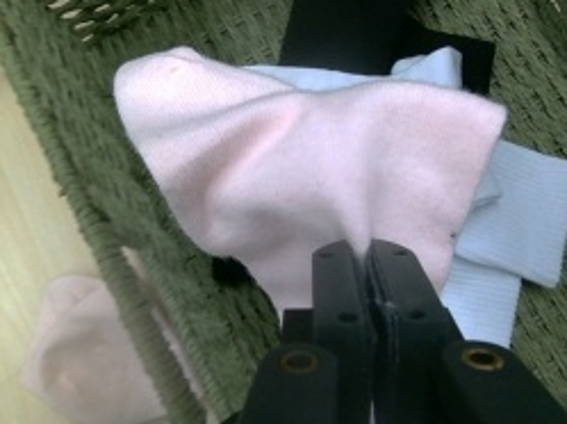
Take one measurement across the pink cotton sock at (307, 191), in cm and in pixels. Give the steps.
True span ~ 7.8 cm
Endpoints: (149, 167), (464, 215)
Span in the image = sqrt((464 - 149)**2 + (215 - 167)**2) = 319 px
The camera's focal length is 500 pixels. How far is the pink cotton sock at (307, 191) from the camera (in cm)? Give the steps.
Depth = focal length * true span / span in the image = 500 * 7.8 / 319 = 12.2 cm
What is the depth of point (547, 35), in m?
0.279
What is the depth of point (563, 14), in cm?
27.1
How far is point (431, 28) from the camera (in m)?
0.285
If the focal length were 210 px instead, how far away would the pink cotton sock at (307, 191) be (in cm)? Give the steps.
Depth = focal length * true span / span in the image = 210 * 7.8 / 319 = 5.1 cm
